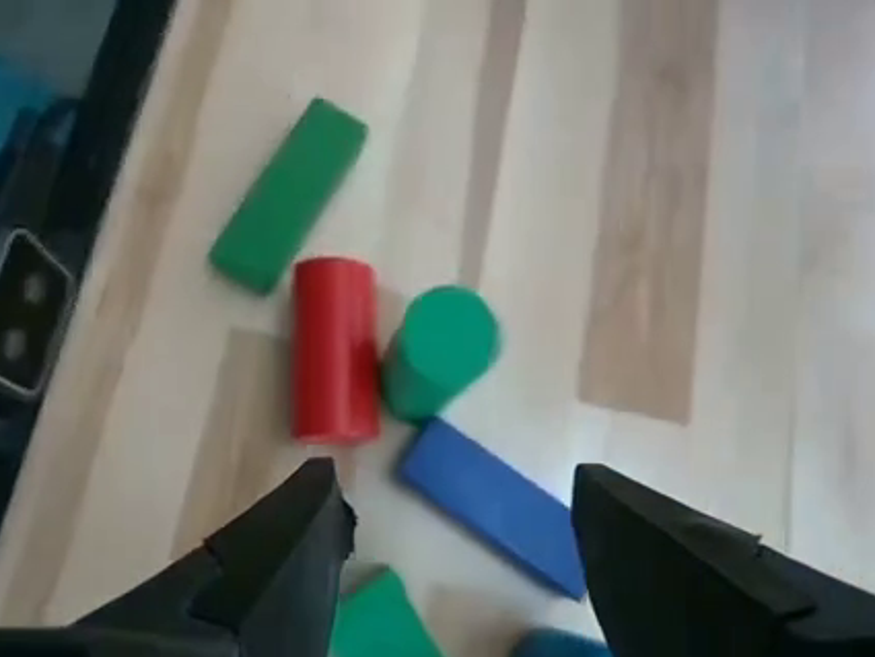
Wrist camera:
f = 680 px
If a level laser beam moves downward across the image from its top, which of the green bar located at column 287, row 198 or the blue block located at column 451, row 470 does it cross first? the green bar
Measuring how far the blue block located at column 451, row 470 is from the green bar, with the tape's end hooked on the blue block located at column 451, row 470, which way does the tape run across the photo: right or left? left
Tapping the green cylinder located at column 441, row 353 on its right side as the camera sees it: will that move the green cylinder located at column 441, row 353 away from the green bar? no
